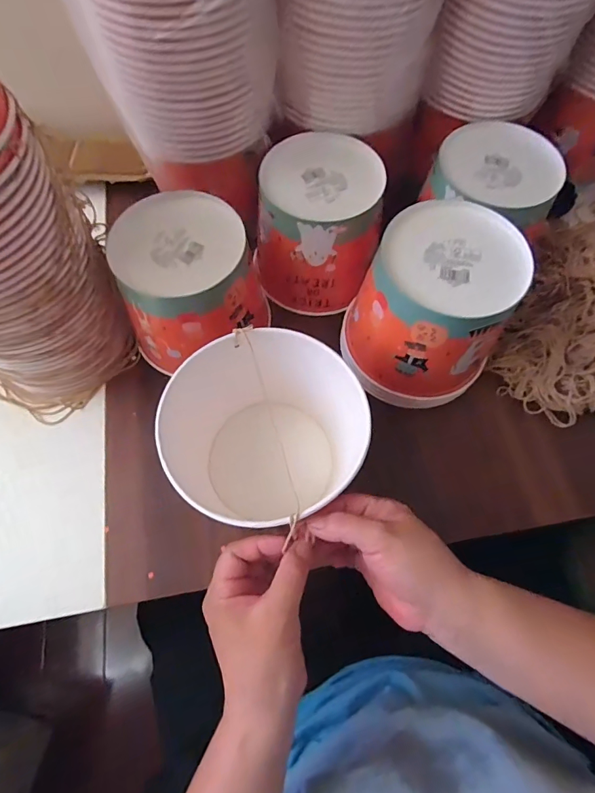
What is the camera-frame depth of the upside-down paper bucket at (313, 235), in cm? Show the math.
Opposite edges: (321, 132), (321, 317)
Real span parallel to the image plane ≈ 21.4 cm
Apparent span = 317 - 132 = 185 px
Focal length ≈ 420 px
Distance from the camera = focal length · real span / apparent span = 420 · 21.4 / 185 = 48.6 cm
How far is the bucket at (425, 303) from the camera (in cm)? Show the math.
Opposite edges: (486, 207), (378, 398)
Real span parallel to the image plane ≈ 21.9 cm
Apparent span = √((486 - 378)² + (398 - 207)²) = 219 px
Distance from the camera = focal length · real span / apparent span = 420 · 21.9 / 219 = 42.0 cm
